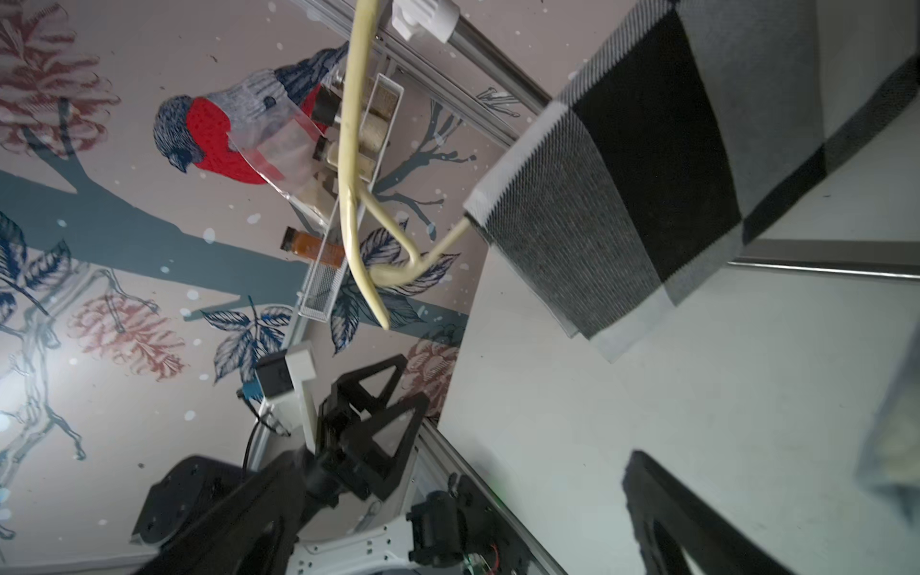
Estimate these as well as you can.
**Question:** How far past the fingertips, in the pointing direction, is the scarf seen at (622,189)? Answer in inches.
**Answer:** 6.2 in.

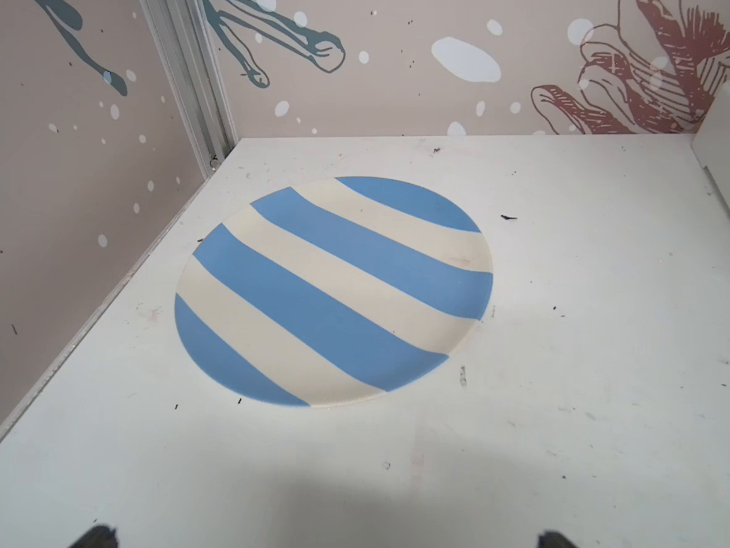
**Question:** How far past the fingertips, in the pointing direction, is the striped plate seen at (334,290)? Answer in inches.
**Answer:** 7.0 in.

